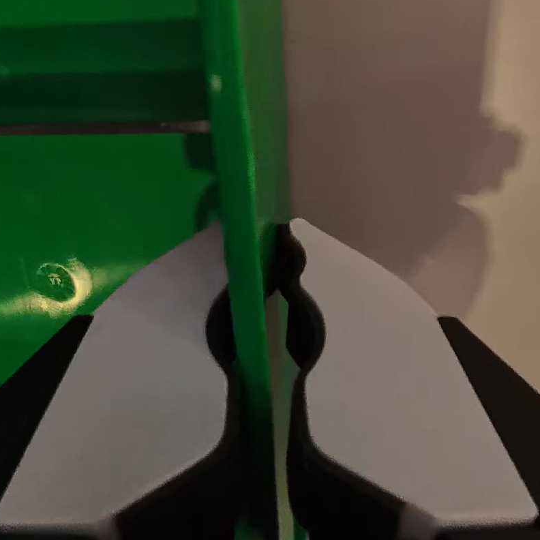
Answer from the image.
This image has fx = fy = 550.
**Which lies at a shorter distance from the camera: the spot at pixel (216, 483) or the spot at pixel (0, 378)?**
The spot at pixel (216, 483)

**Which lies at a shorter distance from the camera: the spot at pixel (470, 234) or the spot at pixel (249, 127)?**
The spot at pixel (249, 127)

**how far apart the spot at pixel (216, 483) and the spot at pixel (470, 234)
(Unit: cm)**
12.5 cm

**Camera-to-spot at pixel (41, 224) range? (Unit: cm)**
19.2 cm

